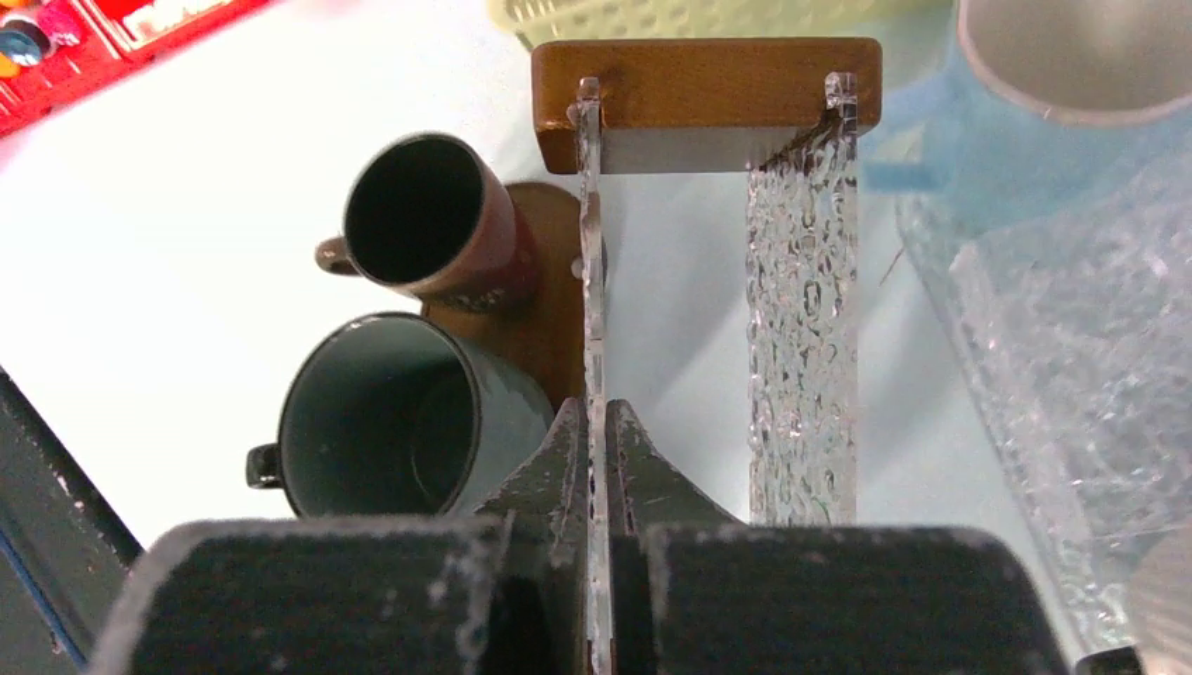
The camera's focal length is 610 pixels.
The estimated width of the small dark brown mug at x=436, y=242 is 83 mm.
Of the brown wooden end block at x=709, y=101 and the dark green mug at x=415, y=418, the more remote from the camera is the dark green mug.
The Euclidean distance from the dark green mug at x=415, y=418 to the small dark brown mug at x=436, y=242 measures 90 mm.
